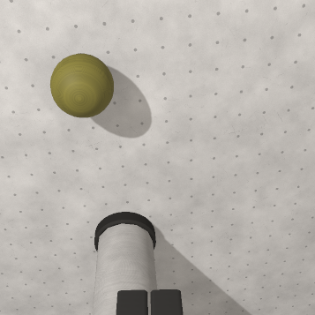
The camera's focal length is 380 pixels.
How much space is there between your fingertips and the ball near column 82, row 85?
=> about 27.1 cm
